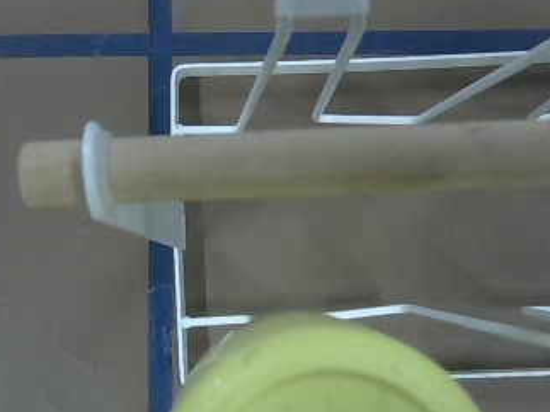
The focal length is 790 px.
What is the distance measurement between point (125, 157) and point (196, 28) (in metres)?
0.193

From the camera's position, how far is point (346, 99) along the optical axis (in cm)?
33.0

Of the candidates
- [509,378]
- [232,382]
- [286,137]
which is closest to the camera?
[232,382]

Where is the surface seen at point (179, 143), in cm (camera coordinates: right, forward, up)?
(-1.9, 15.4, 1.2)

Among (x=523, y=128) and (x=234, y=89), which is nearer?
(x=523, y=128)

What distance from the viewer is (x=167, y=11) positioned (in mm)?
334

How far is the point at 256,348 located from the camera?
136mm

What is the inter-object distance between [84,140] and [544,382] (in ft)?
0.776

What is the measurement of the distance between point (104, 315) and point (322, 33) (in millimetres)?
149

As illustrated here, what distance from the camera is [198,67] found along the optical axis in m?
0.324

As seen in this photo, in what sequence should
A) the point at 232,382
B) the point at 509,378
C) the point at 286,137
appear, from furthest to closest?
the point at 509,378 → the point at 286,137 → the point at 232,382

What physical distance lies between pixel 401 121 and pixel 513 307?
8.9cm

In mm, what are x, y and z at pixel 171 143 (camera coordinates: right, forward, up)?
(-20, 154, 12)

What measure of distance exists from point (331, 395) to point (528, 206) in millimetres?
216

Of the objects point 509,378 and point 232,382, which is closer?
point 232,382

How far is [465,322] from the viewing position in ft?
1.050

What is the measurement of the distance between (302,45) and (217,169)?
192 millimetres

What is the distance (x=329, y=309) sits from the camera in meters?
0.321

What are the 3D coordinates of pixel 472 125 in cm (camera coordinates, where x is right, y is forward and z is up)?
(3.8, 15.4, 1.6)

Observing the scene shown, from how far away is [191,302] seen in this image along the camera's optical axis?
32.2cm

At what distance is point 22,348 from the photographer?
321 mm

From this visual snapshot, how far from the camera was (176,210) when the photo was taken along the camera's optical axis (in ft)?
1.005

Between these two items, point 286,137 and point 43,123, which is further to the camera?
point 43,123
